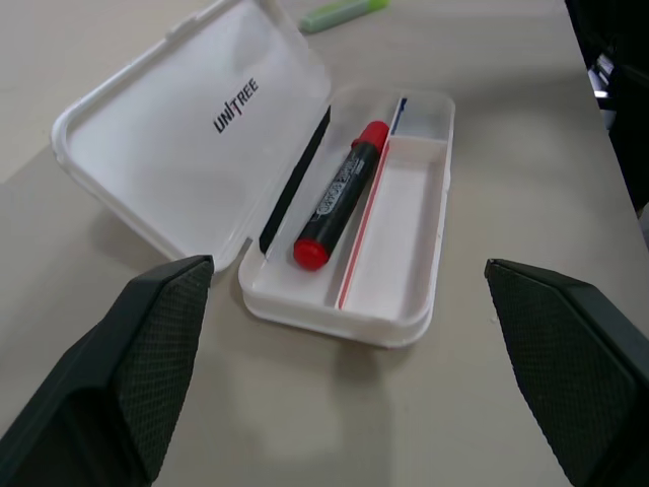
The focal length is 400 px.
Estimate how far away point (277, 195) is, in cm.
22.7
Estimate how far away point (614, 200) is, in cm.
22.1
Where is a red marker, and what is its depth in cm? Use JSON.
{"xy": [343, 194], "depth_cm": 21.6}
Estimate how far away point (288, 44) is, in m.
0.278
